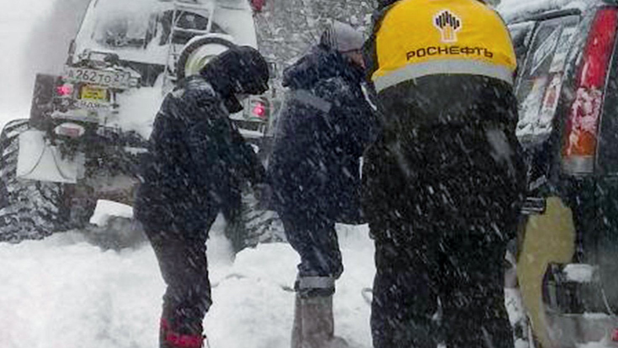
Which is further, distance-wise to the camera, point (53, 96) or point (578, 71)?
point (53, 96)

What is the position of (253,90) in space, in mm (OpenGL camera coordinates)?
(-276, 412, -4640)

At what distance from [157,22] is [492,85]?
5.98 metres

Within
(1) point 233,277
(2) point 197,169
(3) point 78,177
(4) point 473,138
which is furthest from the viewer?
(3) point 78,177

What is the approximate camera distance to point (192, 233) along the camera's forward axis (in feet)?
14.4

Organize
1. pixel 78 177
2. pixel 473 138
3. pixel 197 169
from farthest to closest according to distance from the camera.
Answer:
pixel 78 177 > pixel 197 169 > pixel 473 138

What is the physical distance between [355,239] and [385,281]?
17.8 feet

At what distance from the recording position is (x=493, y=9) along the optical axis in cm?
341

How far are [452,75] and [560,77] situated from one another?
0.50m

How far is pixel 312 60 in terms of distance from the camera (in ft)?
16.1

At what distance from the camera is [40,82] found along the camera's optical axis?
7806 millimetres

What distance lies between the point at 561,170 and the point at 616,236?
0.29 meters

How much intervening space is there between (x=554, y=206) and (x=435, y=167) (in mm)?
487

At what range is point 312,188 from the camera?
4.81 m

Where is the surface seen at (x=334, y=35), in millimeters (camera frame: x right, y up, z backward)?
(129, 715, -4830)

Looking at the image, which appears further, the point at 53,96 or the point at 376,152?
the point at 53,96

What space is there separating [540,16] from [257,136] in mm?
4052

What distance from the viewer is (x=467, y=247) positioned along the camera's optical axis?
10.4 ft

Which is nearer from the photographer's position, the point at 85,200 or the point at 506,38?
the point at 506,38

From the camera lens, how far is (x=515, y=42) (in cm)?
436

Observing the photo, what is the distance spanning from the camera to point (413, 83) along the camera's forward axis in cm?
317

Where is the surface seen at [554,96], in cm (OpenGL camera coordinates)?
(89, 28, -338)

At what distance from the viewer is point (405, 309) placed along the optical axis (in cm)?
325
